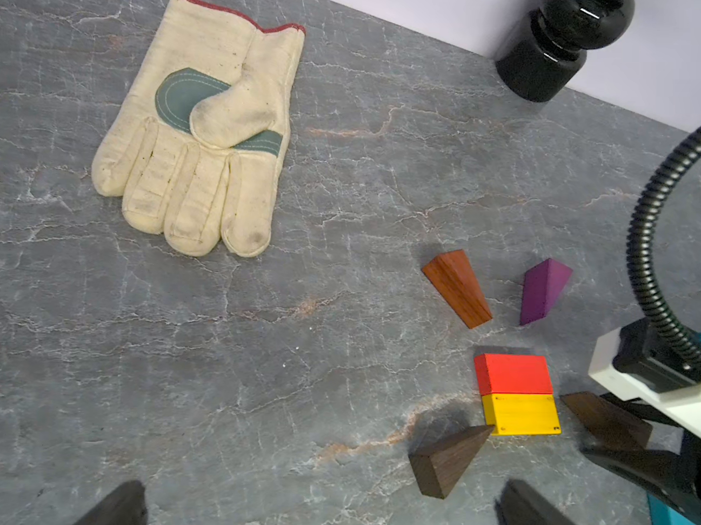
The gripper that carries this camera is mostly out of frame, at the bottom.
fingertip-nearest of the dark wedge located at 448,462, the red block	the dark wedge
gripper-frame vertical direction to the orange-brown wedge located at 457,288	down
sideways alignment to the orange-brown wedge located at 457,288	11.9 centimetres right
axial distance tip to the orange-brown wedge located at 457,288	21.1 centimetres
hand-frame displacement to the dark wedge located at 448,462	8.8 centimetres right, 11.3 centimetres down and 10.6 centimetres forward
